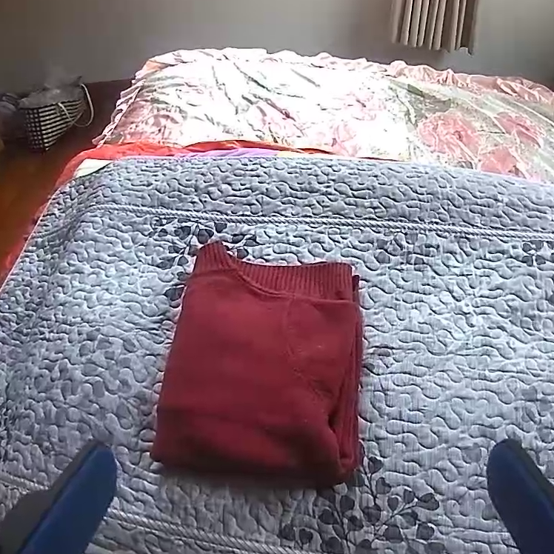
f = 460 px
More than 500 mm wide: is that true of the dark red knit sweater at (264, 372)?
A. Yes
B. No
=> B
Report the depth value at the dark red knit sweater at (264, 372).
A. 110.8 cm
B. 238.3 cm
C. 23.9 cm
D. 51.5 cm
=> D
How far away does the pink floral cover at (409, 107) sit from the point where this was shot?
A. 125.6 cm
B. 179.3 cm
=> A
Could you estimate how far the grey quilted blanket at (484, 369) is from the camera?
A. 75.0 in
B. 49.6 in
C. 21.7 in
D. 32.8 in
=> C
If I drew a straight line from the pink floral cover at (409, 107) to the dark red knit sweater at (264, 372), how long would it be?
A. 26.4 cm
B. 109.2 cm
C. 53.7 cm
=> B
